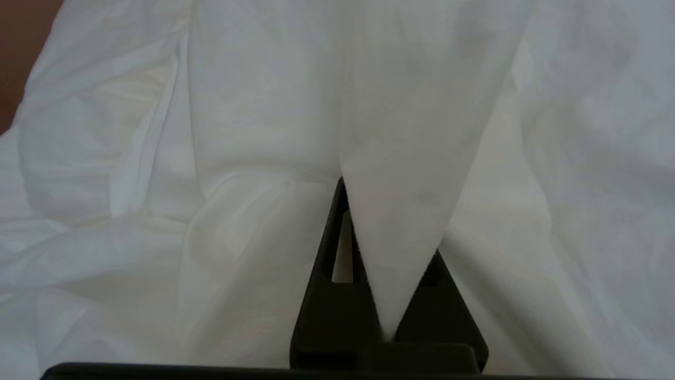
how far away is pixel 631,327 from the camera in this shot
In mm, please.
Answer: Maybe 117 mm.
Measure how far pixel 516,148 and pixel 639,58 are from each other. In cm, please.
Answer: Roughly 6.1 cm.
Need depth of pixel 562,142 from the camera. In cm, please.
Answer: Close to 14.7 cm.
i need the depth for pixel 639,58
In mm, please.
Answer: It's 144 mm away.
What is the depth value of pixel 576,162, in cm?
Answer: It's about 14.2 cm away.
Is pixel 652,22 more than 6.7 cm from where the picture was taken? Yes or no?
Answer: yes
